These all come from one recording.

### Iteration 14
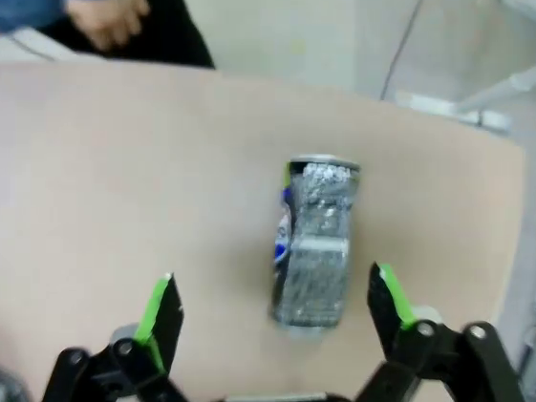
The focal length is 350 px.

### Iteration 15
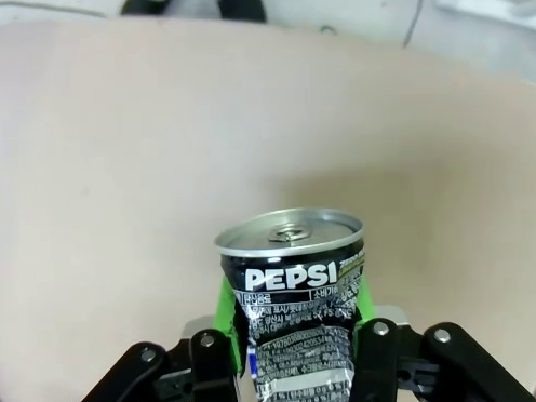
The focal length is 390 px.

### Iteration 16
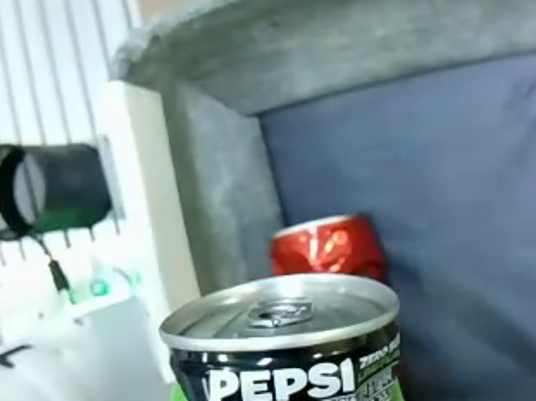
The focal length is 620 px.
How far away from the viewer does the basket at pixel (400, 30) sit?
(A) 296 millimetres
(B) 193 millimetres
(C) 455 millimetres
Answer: (A) 296 millimetres
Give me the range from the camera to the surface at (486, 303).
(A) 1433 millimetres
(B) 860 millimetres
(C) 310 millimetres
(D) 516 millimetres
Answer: (C) 310 millimetres
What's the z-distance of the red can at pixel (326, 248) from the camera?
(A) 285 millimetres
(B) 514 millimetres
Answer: (A) 285 millimetres
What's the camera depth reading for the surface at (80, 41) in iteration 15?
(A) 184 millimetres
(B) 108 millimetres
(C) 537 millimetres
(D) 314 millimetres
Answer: (A) 184 millimetres
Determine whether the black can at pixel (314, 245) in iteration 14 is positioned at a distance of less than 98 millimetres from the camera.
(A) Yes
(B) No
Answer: (B) No
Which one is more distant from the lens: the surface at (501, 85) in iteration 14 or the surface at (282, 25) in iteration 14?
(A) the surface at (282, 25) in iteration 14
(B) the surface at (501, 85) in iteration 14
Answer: (A) the surface at (282, 25) in iteration 14
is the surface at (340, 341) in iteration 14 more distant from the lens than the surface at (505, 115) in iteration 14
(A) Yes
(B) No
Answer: (B) No
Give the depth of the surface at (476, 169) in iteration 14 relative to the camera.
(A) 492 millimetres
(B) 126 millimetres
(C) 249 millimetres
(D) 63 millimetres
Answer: (C) 249 millimetres
